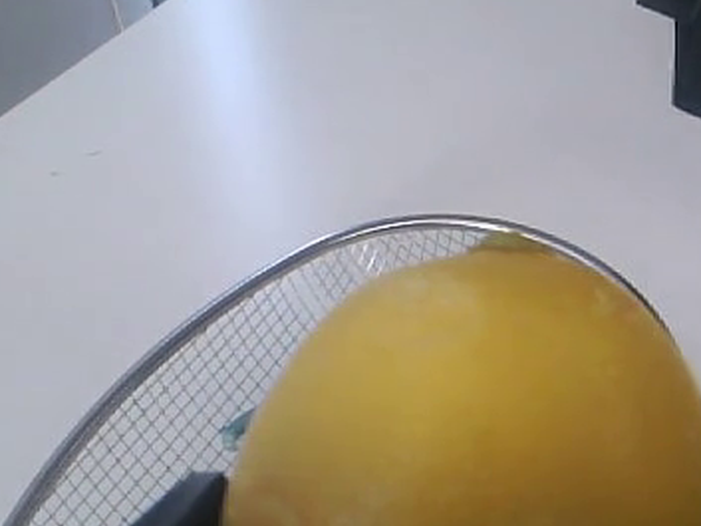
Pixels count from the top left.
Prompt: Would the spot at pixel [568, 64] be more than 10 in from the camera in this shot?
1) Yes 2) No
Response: 1) Yes

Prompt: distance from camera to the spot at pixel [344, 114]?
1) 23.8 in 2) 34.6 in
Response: 1) 23.8 in

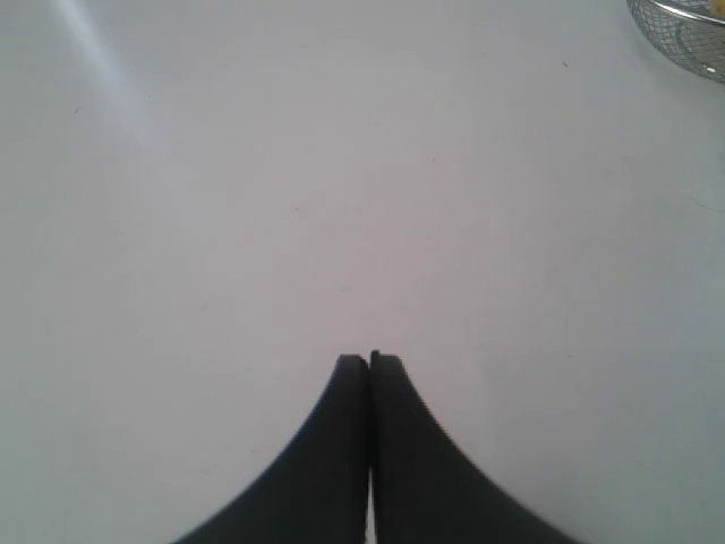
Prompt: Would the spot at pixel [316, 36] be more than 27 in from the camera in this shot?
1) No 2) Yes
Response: 1) No

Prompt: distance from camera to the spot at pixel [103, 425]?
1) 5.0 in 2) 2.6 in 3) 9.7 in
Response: 3) 9.7 in

